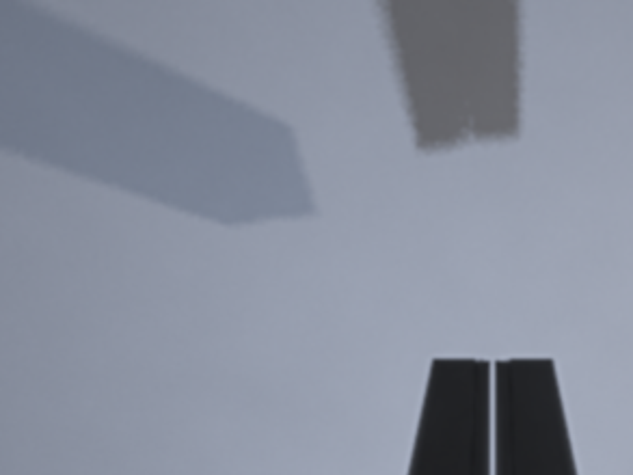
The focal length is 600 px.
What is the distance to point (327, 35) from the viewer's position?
0.371 feet

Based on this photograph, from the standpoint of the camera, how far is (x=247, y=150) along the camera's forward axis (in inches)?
4.89

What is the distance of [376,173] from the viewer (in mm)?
122

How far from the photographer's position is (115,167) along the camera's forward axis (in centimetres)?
13.0

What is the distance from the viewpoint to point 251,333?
0.141 m

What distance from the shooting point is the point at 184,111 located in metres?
0.123

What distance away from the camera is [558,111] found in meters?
0.110

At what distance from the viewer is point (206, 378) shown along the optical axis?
0.148m

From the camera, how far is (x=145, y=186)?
0.131 m
